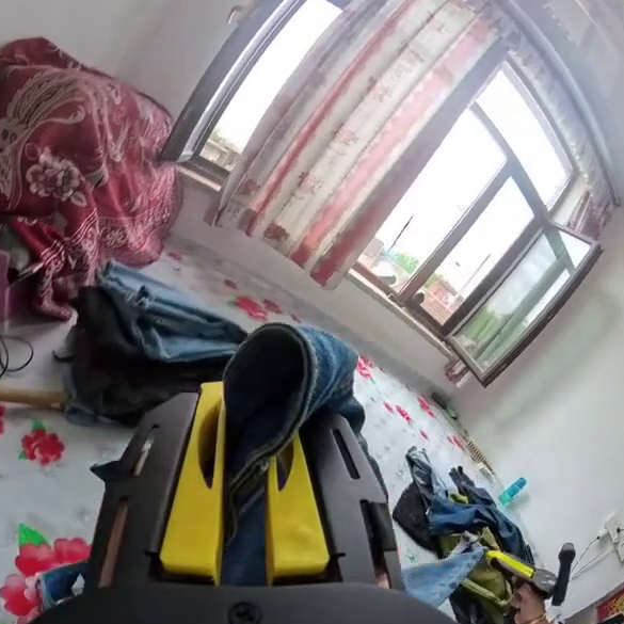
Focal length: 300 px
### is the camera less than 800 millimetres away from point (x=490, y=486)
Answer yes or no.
No

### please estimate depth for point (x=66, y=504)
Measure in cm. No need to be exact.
Roughly 33 centimetres.

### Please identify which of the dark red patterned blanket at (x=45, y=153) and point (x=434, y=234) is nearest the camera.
The closer one is the dark red patterned blanket at (x=45, y=153).

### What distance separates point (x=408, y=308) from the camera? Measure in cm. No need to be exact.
Estimated at 258 centimetres.

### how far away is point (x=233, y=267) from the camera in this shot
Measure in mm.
That's 1862 millimetres.

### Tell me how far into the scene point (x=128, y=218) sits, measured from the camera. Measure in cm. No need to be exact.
Depth: 100 centimetres.

